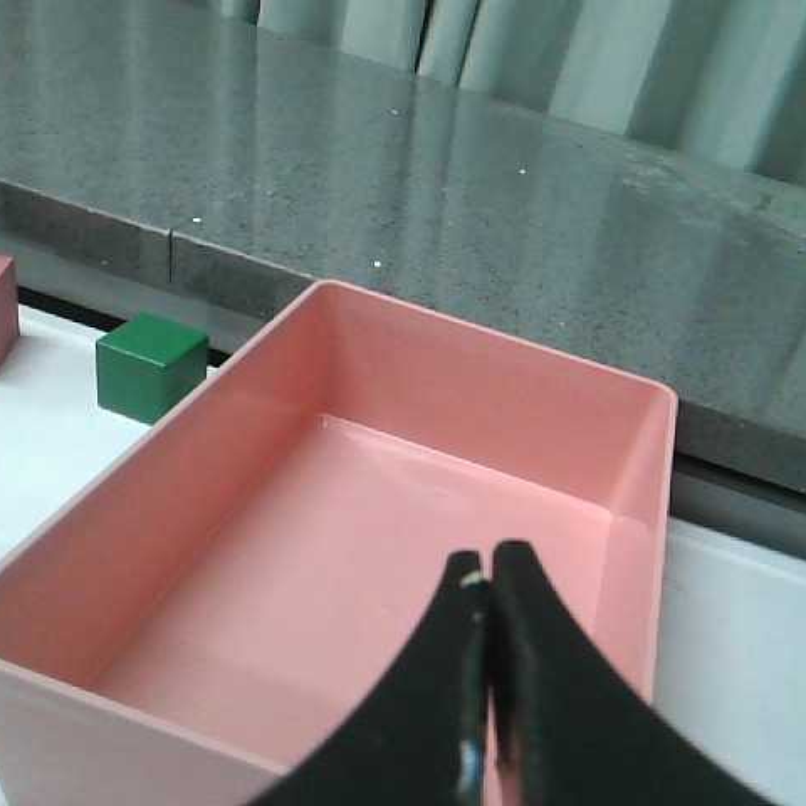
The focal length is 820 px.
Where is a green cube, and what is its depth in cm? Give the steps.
Position in the image: (150, 360)
Edge pixels: (132, 417), (163, 319)
Apparent span = sqrt((163 - 132)^2 + (417 - 319)^2) = 103 px
Real span: about 6.5 cm
Distance = focal length * real span / apparent span = 820 * 6.5 / 103 = 51.7 cm
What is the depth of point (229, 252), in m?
0.543
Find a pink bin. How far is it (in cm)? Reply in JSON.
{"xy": [198, 617], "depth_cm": 40.6}
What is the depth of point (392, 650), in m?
0.414
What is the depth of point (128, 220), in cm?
55.0
